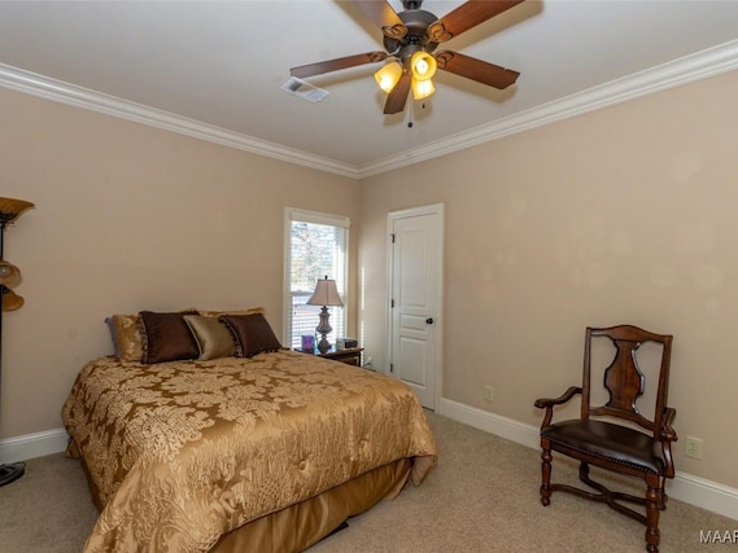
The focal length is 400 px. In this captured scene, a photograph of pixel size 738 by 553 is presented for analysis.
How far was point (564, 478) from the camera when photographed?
9.14 ft

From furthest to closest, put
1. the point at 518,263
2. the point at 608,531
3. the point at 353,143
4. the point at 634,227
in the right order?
the point at 353,143 → the point at 518,263 → the point at 634,227 → the point at 608,531

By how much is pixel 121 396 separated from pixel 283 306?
2.18m

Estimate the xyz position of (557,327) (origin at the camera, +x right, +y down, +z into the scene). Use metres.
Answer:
(1.51, 0.40, 3.17)

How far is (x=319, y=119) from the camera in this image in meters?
3.52

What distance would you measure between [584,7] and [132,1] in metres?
2.36

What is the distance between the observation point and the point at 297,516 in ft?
6.51

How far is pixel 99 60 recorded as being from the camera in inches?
103

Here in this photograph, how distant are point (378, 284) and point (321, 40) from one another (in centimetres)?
283

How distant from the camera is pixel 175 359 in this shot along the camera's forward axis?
9.71ft

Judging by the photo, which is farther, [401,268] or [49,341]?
[401,268]

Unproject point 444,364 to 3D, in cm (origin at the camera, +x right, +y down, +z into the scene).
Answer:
(76, 89, 399)

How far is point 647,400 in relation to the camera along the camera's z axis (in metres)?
2.65

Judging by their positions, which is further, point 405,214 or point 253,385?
point 405,214

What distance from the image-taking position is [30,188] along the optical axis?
2.90 m

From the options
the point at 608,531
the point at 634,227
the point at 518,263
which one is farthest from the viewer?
the point at 518,263

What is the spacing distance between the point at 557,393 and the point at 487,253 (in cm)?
131

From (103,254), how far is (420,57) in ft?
9.46

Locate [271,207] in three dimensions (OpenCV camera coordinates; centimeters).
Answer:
(-104, -73, 423)

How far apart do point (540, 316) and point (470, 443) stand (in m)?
1.22

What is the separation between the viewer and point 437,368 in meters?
4.03

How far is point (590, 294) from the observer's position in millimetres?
2979

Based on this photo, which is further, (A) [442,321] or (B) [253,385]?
(A) [442,321]
